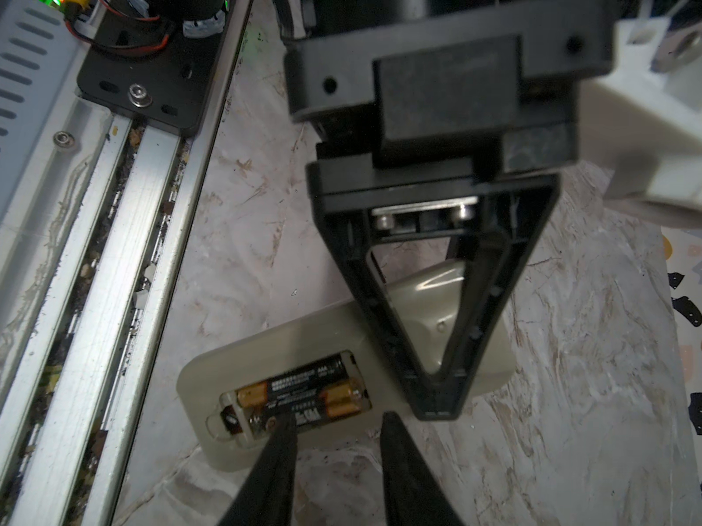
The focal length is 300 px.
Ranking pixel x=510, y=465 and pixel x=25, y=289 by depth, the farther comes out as pixel x=510, y=465.
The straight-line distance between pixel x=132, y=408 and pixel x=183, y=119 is 179 mm.
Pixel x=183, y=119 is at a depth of 204 mm.
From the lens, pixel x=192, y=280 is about 196 mm away.
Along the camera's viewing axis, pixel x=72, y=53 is 186 mm out.
